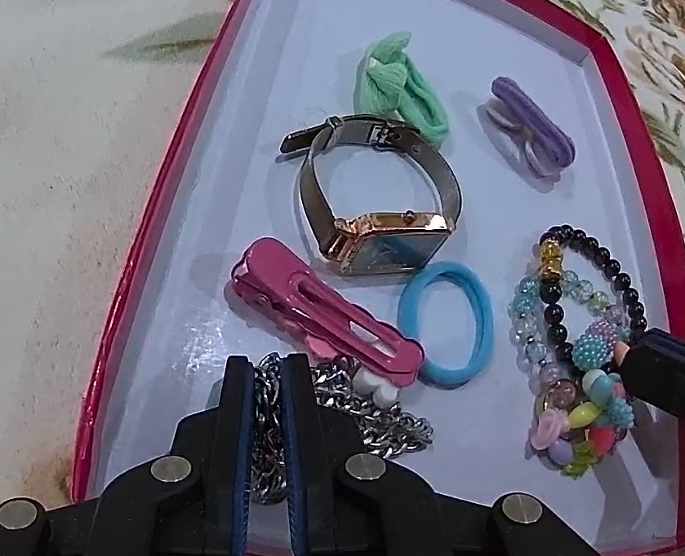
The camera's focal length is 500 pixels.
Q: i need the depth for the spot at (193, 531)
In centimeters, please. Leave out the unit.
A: 7
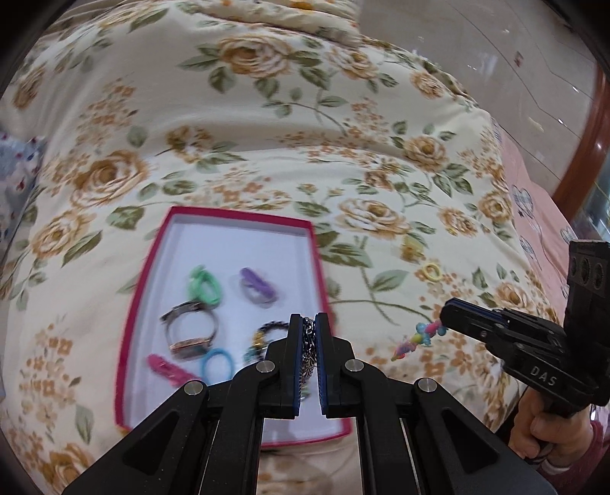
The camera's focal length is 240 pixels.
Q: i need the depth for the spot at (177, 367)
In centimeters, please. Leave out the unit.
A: 18
